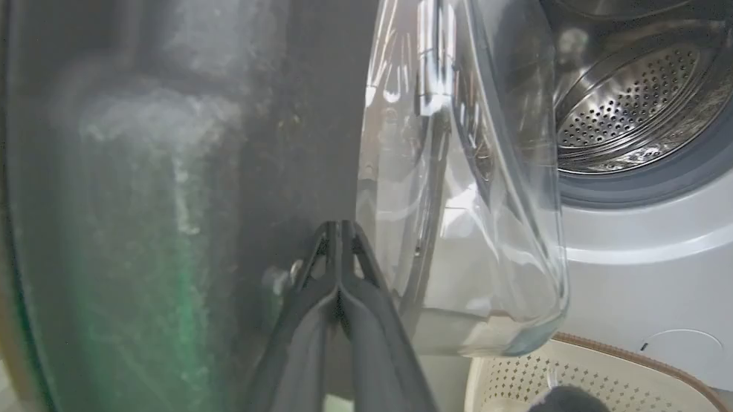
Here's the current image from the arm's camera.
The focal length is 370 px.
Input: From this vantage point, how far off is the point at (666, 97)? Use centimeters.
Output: 44.7 cm.
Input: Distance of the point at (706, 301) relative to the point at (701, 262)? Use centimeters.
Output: 7.1 cm.
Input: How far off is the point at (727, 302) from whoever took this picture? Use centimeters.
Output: 49.8 cm.
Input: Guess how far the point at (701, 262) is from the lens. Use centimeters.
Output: 48.4 cm.
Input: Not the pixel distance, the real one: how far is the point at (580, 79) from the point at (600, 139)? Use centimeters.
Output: 8.4 cm.
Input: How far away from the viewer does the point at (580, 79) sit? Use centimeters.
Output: 47.5 cm.
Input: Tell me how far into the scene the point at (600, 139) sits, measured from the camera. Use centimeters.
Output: 49.3 cm.
